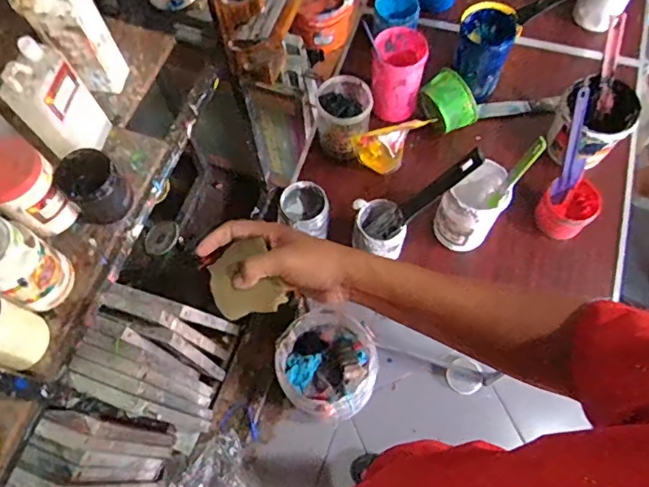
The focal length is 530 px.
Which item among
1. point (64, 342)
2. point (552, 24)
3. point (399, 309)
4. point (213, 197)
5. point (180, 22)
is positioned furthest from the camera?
point (213, 197)

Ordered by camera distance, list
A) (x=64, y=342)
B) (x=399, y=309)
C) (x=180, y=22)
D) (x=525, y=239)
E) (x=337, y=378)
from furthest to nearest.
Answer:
(x=337, y=378) > (x=180, y=22) > (x=525, y=239) > (x=64, y=342) > (x=399, y=309)

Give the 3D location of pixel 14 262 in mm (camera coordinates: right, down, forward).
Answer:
(-408, 25, 697)

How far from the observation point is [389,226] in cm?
86.4

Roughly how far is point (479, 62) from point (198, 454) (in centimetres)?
107.1

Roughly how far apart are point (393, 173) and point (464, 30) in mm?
306

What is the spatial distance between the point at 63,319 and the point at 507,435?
1.151 meters

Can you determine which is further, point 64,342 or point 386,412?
point 386,412

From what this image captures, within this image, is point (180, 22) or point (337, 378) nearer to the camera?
point (180, 22)

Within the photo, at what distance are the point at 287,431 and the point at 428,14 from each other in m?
1.101

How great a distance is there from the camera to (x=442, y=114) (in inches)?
37.69

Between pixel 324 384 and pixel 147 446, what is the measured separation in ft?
1.433

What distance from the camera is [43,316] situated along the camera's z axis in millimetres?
813

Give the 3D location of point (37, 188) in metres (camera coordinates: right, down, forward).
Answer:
(-0.421, -0.081, 0.779)

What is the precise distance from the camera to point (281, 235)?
0.489 metres

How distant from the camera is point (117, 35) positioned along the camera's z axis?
1006 mm

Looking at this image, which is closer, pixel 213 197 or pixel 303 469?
pixel 303 469

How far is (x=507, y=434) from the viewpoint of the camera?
142.3 cm

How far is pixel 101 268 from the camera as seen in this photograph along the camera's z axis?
2.824 ft

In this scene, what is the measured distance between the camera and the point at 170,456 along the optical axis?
1.314 metres

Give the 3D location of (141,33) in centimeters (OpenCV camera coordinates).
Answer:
(-34.8, -39.9, 101.0)

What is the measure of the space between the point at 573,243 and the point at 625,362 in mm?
549

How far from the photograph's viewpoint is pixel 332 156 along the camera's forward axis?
0.995 m
